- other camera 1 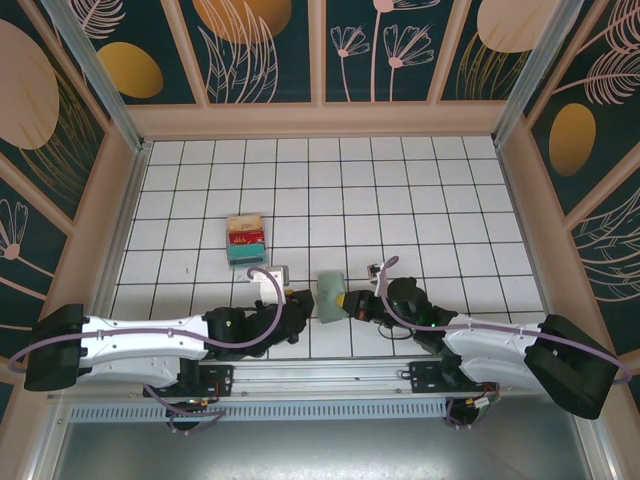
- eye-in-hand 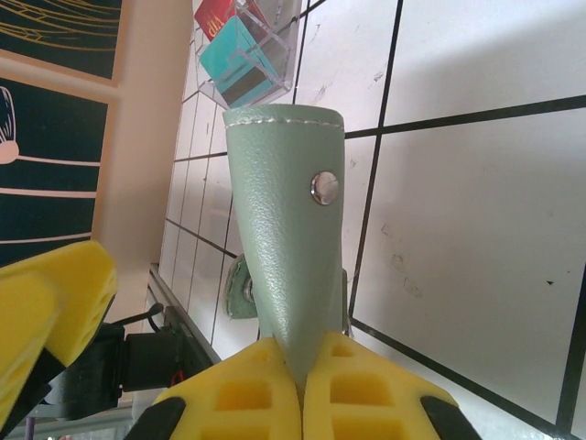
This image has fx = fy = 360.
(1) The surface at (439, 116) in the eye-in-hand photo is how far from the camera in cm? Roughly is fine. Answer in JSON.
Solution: {"result_cm": 15}
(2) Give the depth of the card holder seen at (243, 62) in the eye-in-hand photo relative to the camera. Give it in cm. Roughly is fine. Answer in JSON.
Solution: {"result_cm": 27}
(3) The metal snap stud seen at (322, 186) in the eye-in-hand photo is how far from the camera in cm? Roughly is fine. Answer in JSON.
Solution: {"result_cm": 7}
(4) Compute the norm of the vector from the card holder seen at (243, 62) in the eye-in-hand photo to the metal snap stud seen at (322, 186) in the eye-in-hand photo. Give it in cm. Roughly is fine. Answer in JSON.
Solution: {"result_cm": 24}
